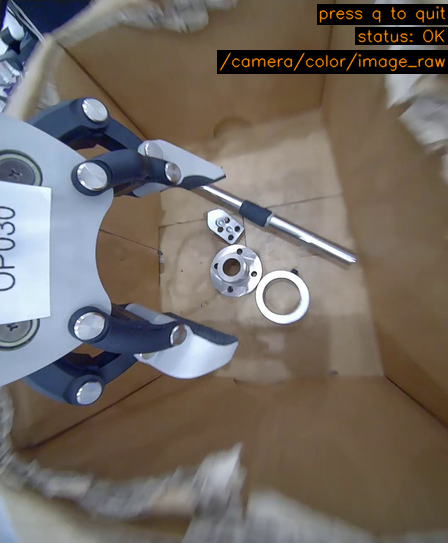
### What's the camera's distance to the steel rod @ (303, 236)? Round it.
It's roughly 8 inches from the lens.

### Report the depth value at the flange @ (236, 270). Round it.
It's about 9 inches away.

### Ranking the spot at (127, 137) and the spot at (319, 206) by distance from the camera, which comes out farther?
It's the spot at (319, 206).

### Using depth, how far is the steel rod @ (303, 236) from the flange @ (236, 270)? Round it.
Straight line: 3 inches.

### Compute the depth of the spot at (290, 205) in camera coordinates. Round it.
I'd say 9 inches.

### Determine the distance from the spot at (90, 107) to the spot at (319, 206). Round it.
8 inches

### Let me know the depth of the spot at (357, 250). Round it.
Maybe 8 inches.

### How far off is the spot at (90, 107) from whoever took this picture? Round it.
Roughly 3 inches.

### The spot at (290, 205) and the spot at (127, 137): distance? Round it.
Around 7 inches, point to point.

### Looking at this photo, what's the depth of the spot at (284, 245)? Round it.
Looks like 9 inches.

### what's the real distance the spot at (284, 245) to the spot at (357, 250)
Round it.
Straight line: 3 inches.

